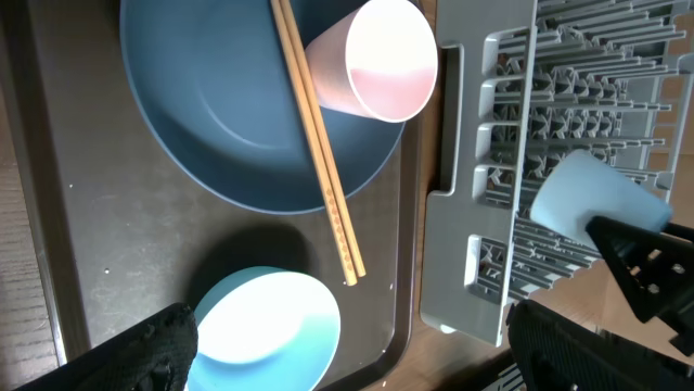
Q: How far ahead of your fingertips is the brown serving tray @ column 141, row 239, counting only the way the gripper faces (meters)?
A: approximately 0.130 m
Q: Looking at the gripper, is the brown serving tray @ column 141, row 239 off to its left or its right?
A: left
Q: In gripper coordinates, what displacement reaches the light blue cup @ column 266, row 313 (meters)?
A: left 0.070 m / down 0.148 m / forward 0.153 m
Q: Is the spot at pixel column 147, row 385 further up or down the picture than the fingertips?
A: down
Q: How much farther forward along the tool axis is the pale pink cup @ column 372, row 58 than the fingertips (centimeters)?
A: approximately 20.4 cm
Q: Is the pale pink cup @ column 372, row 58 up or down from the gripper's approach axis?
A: up
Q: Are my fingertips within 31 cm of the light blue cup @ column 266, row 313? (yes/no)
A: yes
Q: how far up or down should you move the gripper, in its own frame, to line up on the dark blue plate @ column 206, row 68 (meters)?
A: up 0.045 m
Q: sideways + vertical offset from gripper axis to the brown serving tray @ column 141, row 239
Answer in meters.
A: left 0.141 m / down 0.059 m
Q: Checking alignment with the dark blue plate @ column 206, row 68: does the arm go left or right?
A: left
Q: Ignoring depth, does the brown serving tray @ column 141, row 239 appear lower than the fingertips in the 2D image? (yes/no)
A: no
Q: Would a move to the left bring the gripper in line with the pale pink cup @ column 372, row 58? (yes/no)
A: no
